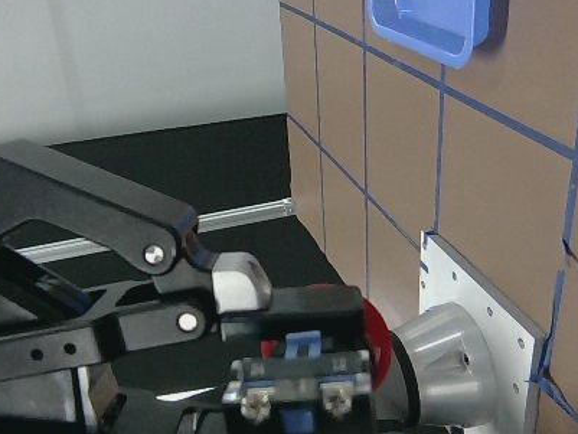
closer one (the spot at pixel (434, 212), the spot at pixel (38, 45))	the spot at pixel (434, 212)
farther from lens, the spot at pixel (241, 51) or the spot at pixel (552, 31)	the spot at pixel (241, 51)
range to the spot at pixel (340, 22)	1070 mm
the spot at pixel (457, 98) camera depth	751 mm
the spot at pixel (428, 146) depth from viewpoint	844 mm
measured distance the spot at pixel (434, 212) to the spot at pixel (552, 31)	332 mm
